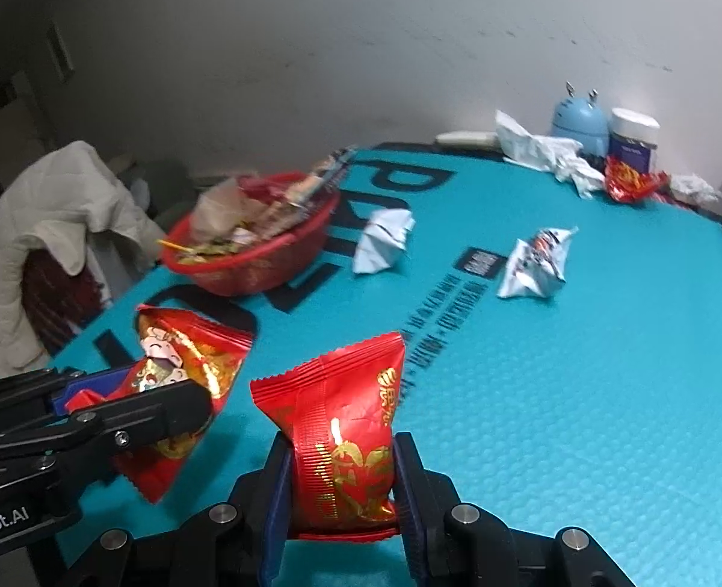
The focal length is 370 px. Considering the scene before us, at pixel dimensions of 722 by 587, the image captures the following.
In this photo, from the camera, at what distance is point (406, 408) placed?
0.209 metres

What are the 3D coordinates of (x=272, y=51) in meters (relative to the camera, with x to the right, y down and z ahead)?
(-0.183, -0.539, 0.672)

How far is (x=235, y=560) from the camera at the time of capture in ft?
0.193

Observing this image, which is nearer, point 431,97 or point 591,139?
point 591,139

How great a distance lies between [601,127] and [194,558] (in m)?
0.549

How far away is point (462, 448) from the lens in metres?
0.181

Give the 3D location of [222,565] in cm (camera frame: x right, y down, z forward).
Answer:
(-2.8, 5.4, 5.7)

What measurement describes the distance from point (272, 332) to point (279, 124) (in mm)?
690

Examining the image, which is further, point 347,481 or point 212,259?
point 212,259

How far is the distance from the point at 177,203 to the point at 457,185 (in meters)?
1.004

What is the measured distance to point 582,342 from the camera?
0.719 ft

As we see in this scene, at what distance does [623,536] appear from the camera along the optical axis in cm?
11.7

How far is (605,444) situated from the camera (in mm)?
160

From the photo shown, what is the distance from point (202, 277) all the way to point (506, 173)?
0.381 meters

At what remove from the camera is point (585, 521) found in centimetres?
13.1

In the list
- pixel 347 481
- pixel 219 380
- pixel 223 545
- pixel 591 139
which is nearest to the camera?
pixel 223 545

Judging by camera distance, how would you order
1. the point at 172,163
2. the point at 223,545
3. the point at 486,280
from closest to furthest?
the point at 223,545 < the point at 486,280 < the point at 172,163

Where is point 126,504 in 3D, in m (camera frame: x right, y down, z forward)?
(-0.154, 0.133, 0.177)

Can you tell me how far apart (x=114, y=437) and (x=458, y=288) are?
0.252 metres

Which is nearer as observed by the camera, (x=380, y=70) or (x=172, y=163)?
(x=380, y=70)

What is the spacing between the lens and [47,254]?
0.587 m

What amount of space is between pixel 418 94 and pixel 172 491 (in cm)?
64.6

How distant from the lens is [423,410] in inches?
8.08
